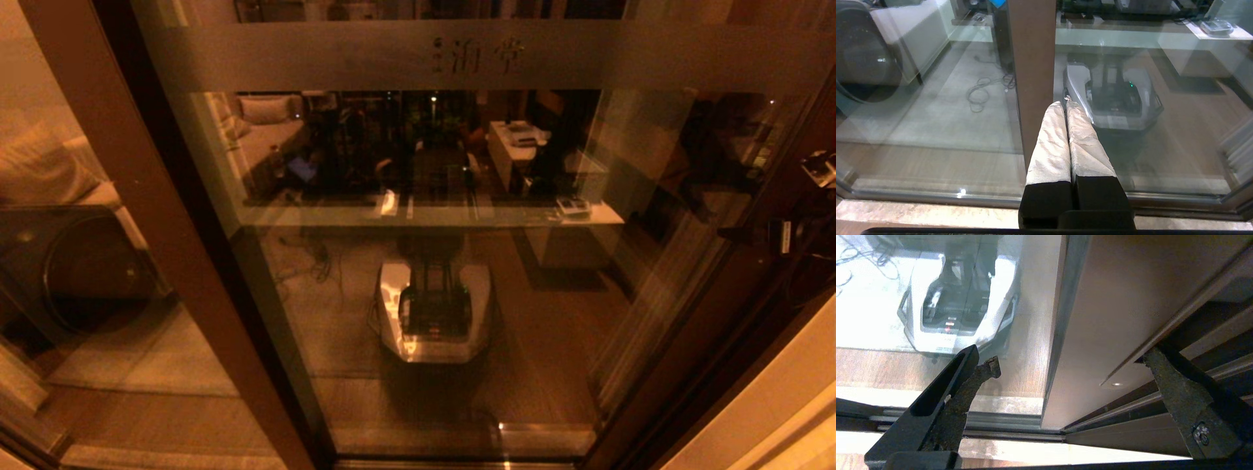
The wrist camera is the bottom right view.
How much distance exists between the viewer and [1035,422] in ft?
3.359
